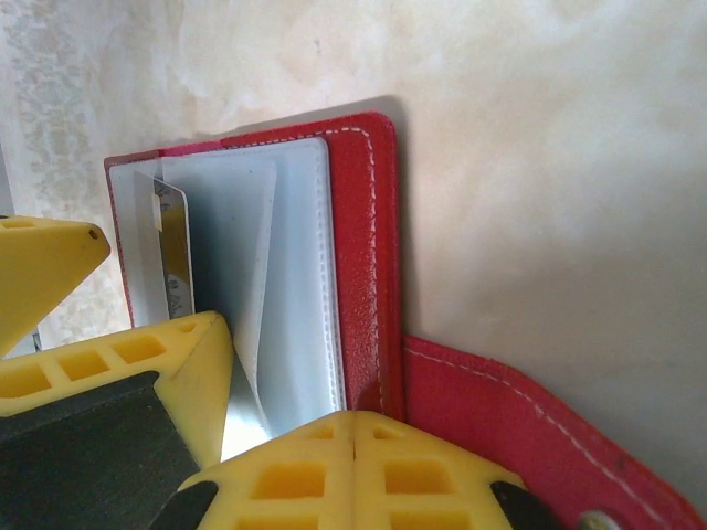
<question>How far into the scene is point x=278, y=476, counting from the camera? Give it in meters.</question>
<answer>0.071 m</answer>
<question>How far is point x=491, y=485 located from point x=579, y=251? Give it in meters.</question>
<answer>0.035 m</answer>
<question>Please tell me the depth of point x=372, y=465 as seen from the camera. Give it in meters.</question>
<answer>0.068 m</answer>
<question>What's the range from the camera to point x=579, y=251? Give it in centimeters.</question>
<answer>5.8 cm</answer>
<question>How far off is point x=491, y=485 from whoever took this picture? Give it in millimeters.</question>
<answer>62 mm</answer>
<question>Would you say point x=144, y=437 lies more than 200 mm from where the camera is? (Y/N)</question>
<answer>N</answer>
